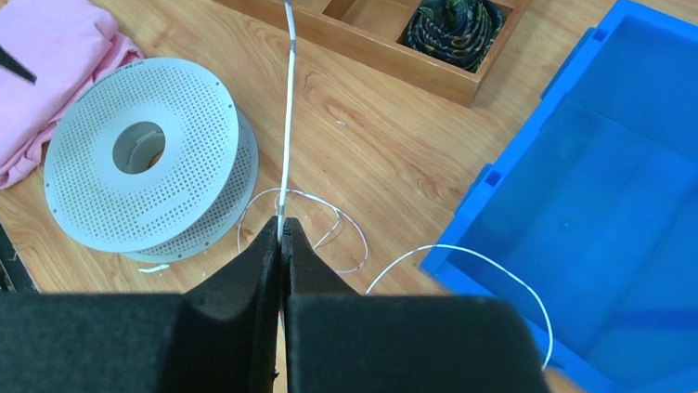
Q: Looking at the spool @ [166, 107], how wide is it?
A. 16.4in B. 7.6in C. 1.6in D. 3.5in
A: B. 7.6in
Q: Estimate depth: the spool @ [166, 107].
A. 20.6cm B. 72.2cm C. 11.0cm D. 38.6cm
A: D. 38.6cm
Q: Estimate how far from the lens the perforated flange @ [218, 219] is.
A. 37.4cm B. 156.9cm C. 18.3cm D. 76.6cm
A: A. 37.4cm
